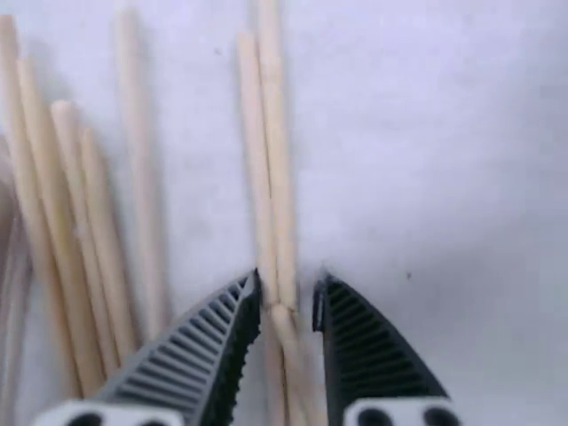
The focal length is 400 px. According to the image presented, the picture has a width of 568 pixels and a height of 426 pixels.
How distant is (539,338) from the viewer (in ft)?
0.466

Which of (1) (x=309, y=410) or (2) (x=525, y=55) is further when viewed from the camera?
(1) (x=309, y=410)

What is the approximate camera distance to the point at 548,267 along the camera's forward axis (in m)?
0.132

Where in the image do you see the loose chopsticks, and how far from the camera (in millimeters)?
(271, 177), 128 millimeters

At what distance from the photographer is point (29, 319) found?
0.146m

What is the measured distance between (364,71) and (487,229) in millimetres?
64

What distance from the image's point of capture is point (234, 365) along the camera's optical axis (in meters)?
0.100

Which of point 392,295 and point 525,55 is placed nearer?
point 525,55

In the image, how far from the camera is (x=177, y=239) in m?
0.140

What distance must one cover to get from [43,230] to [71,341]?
0.041 metres

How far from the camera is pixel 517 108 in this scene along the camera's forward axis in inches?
4.59

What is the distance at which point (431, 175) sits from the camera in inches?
4.91

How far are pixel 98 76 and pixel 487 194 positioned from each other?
0.126 m

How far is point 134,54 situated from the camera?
120 mm

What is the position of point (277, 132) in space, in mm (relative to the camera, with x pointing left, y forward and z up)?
(2, 123, 25)

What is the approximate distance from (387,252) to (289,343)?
4.4cm

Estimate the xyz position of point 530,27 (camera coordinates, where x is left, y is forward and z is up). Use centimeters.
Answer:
(-6.8, 10.9, 5.1)
